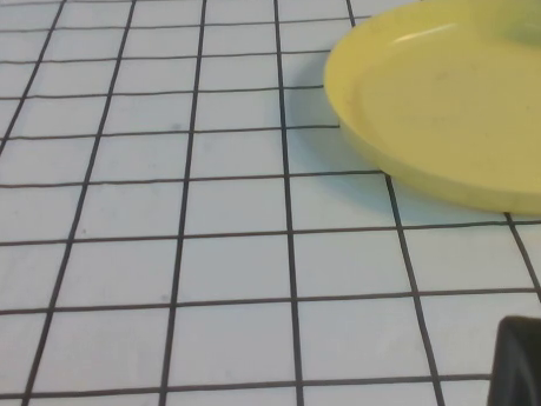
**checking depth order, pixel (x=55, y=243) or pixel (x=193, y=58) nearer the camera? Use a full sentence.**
From the camera's viewpoint, the closer of pixel (x=55, y=243) and pixel (x=193, y=58) is pixel (x=55, y=243).

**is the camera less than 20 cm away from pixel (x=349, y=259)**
nope

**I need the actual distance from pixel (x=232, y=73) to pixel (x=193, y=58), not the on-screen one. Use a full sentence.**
The distance of pixel (x=232, y=73) from pixel (x=193, y=58) is about 3.0 cm.

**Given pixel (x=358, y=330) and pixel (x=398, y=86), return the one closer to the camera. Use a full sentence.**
Of pixel (x=358, y=330) and pixel (x=398, y=86), the shallower in depth is pixel (x=358, y=330).

